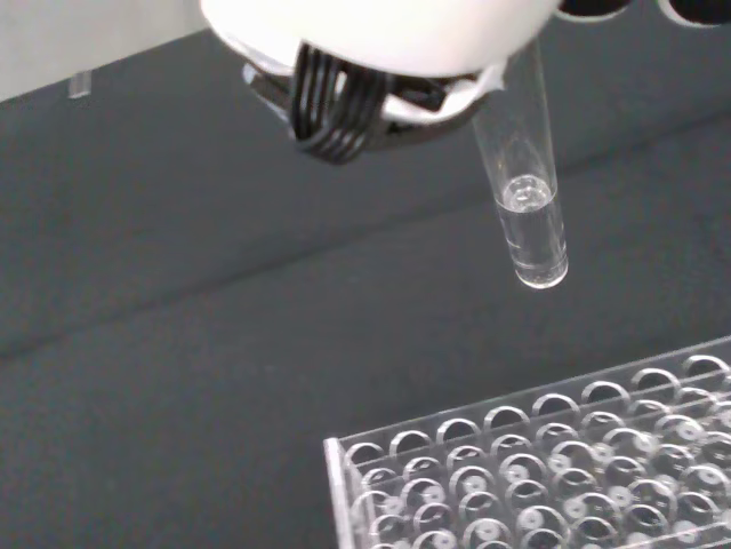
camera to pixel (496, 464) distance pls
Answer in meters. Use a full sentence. From the viewpoint of this photo, pixel (496, 464) is 0.395 m away.
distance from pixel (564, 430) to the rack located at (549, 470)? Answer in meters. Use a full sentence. The distance of pixel (564, 430) from the rack located at (549, 470) is about 0.025 m.
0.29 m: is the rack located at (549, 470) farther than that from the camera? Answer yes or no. yes
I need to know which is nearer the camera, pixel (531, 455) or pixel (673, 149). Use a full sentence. When pixel (531, 455) and pixel (673, 149) are compared by distance to the camera, the closer is pixel (531, 455).
